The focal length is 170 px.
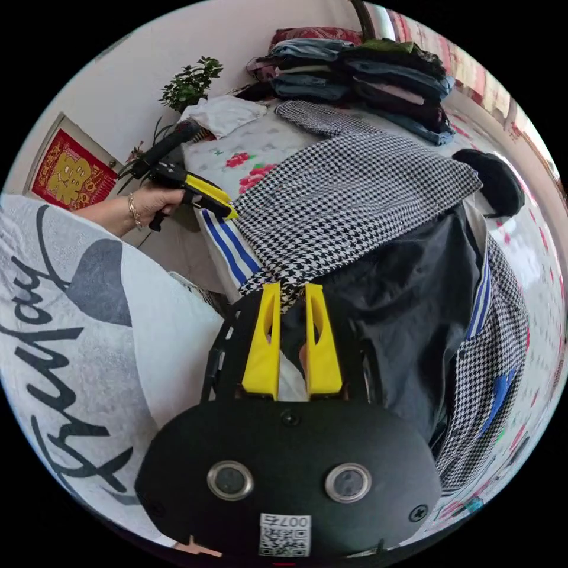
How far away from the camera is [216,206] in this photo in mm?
207

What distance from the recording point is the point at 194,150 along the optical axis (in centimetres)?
36.2

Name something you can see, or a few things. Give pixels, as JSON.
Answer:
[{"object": "jacket", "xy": [355, 183]}]

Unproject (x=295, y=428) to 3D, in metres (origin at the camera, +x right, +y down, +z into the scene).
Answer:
(0.004, 0.043, 0.042)

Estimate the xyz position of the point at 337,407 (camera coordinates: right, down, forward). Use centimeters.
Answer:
(1.9, 3.9, 4.6)

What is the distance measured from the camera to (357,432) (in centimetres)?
3.8

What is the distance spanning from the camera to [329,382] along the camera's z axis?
60 millimetres

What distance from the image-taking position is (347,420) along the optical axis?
1.65 inches

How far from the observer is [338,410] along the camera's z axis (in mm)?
45

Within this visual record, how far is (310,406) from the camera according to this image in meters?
0.05

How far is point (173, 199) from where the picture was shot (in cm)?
18.0
